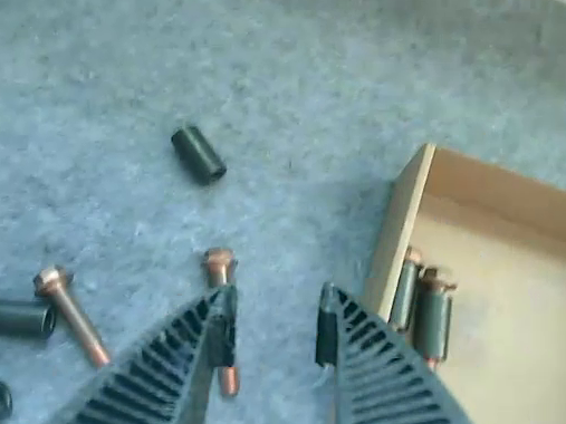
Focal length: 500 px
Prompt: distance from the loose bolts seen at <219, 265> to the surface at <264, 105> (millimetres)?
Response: 112 mm.

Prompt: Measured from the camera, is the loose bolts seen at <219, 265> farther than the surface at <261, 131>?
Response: No.

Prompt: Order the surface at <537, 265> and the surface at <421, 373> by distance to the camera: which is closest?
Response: The surface at <421, 373>.

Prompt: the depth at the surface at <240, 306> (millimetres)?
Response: 271 mm.

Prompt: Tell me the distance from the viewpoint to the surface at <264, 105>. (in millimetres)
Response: 318 mm.

